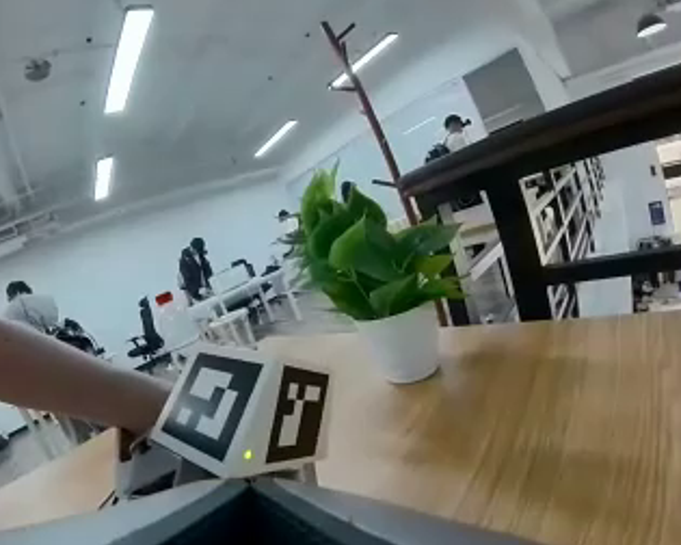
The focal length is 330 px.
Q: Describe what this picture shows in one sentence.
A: A tilted view of an office shows a leafy green plant in a white pot on a wooden table, with black-and-white square markers in front and people and desks in the background.
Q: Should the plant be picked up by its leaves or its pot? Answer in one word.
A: Pot
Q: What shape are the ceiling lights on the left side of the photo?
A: They are long, narrow rectangles.
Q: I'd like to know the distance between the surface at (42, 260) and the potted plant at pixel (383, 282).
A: 6.28 m
